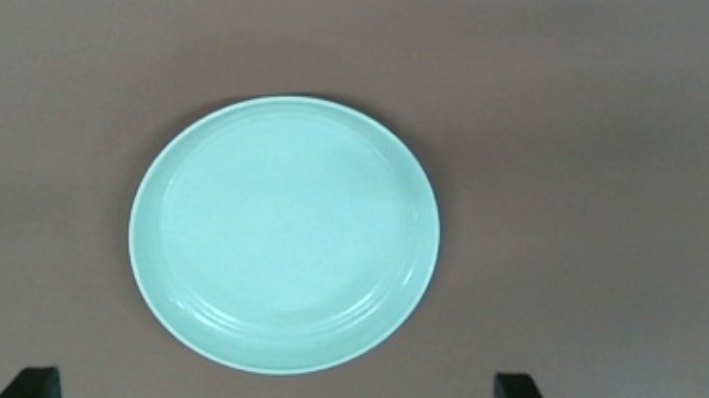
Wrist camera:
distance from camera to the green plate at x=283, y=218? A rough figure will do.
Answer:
0.49 m
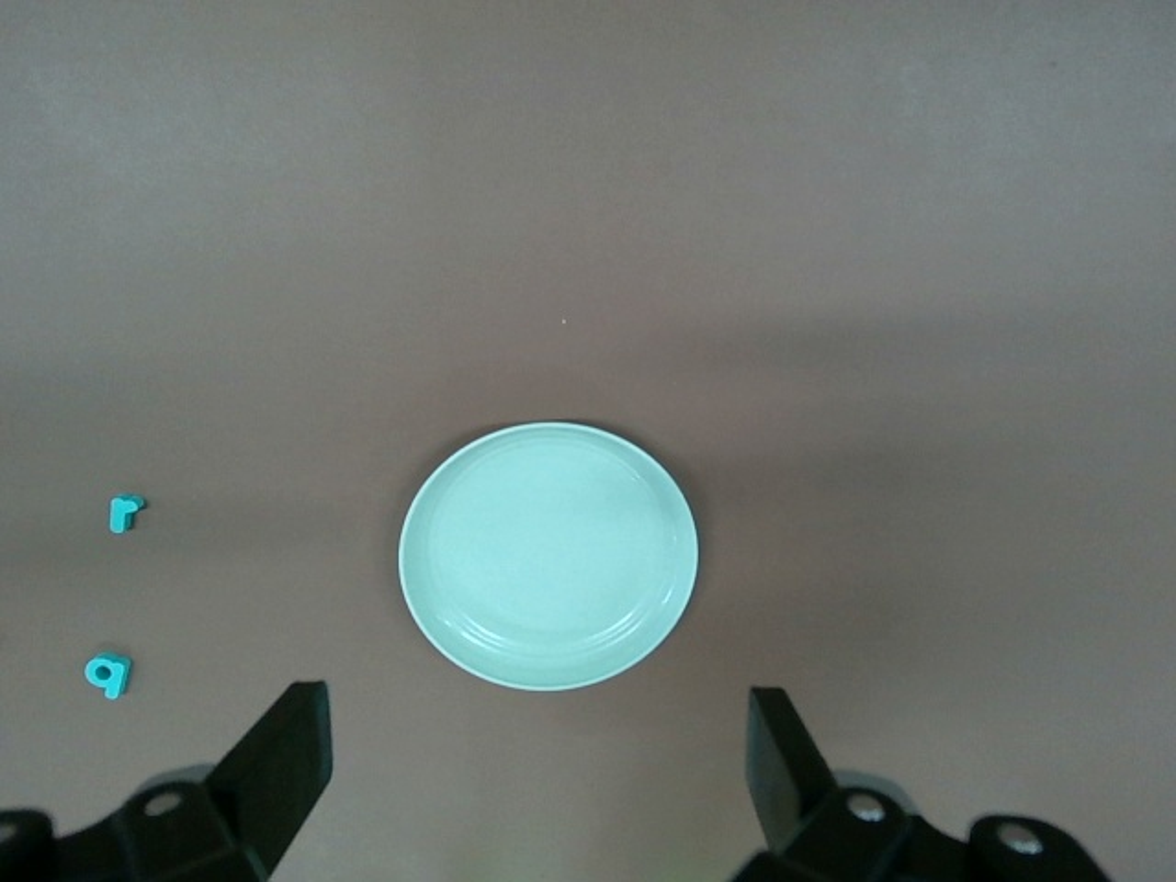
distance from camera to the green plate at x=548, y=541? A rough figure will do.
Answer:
0.49 m
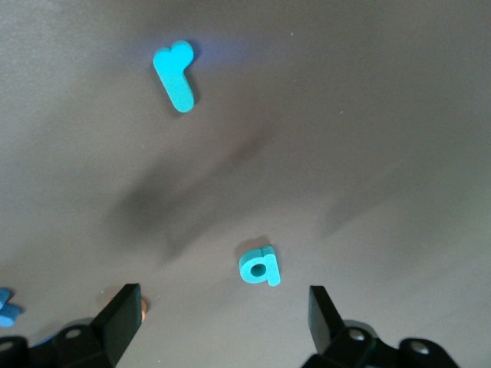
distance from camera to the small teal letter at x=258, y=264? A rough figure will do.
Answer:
0.20 m
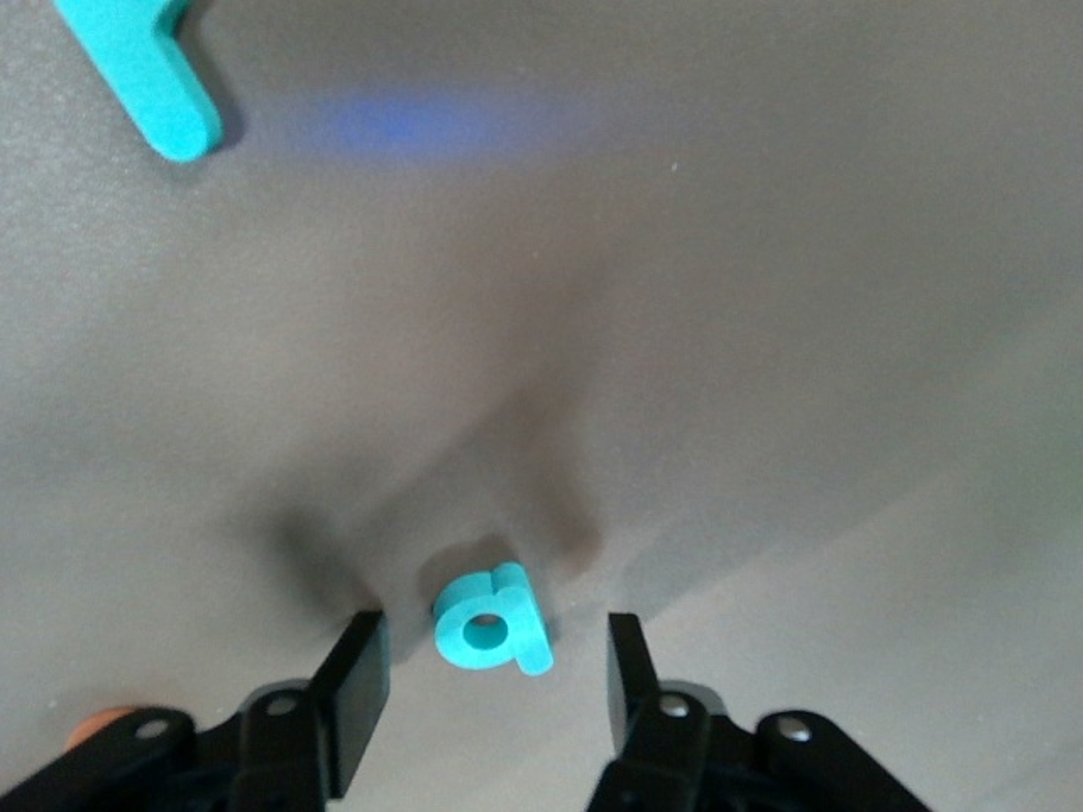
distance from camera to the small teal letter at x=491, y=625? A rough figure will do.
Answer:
0.16 m
